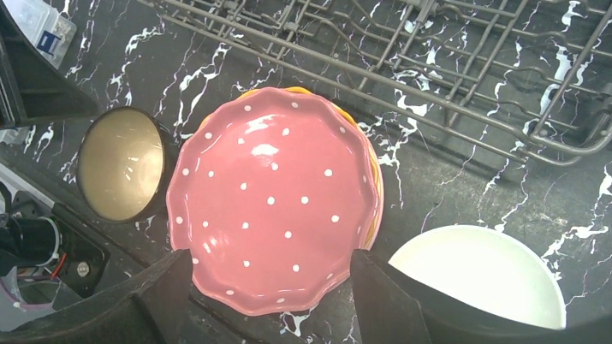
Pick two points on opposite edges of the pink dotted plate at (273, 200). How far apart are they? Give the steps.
Physical size ≈ 19.3 cm
Edges: (195, 285), (349, 122)
Size in the image = √((349 - 195)² + (285 - 122)²) = 224 px
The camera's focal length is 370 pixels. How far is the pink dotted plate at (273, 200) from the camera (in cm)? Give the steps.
Depth = focal length × physical size / size in the image = 370 × 19.3 / 224 = 31.9 cm
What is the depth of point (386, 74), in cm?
34.9
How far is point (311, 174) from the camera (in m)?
0.320
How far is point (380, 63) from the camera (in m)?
0.341
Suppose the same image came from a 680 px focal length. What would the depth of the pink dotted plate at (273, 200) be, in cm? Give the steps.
Depth = focal length × physical size / size in the image = 680 × 19.3 / 224 = 58.6 cm
